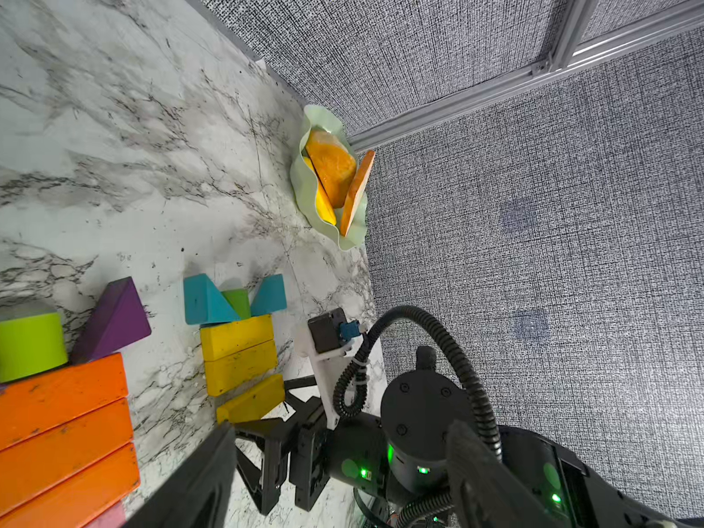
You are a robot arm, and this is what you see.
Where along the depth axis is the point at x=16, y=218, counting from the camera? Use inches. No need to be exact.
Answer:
6
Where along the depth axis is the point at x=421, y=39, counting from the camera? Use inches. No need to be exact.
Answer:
20
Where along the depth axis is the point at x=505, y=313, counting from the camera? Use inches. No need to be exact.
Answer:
26
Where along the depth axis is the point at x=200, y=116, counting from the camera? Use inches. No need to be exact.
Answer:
12
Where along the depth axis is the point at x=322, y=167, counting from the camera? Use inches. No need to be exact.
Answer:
17
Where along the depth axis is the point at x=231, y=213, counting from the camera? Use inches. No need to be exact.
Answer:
13
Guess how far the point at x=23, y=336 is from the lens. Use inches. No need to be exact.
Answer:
6
